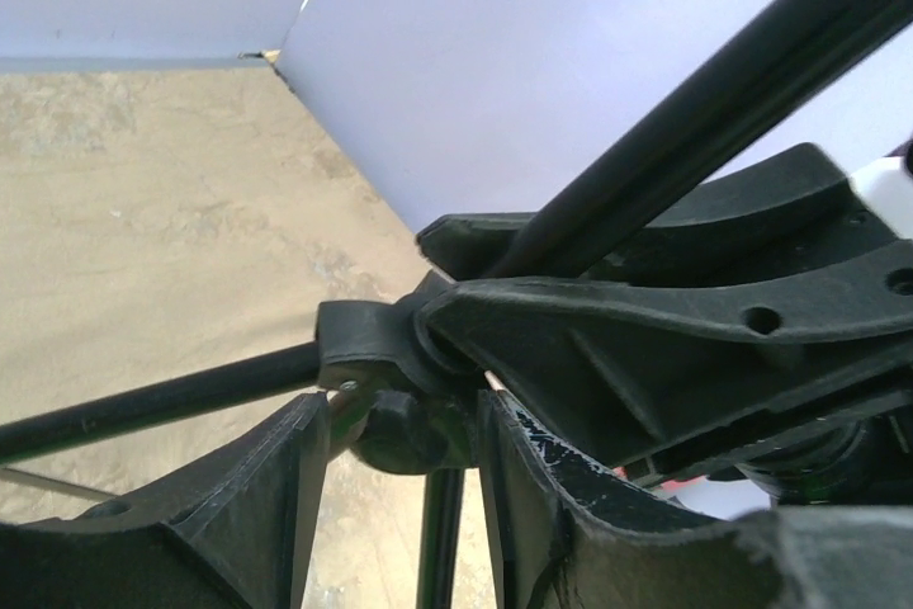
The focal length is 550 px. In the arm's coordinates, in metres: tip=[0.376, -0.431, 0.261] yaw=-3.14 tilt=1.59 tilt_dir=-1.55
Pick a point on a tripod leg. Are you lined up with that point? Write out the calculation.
Tripod leg: pixel (445, 482)
Going straight down, the gripper lands at: (404, 401)
Gap right in the picture ~ 0.029 m
Gap up in the picture ~ -0.006 m
Picture right, in the arm's axes = (cos(yaw), sin(yaw)) = (cos(-3.14), sin(-3.14)) = (-1.000, -0.002)
Picture up, in the arm's axes = (-sin(yaw), cos(yaw)) = (0.002, -1.000)
Move = gap right * picture right + gap up * picture up = 0.029 * (-1.000, -0.002) + (-0.006) * (0.002, -1.000) = (-0.029, 0.006) m
Goal = tip + move = (0.376, -0.431) + (-0.029, 0.006) = (0.347, -0.425) m
Distance to move = sqrt((-0.029)**2 + 0.006**2) = 0.030 m
Lined up (within 0.02 m)? 0.030 >= 0.02, so no
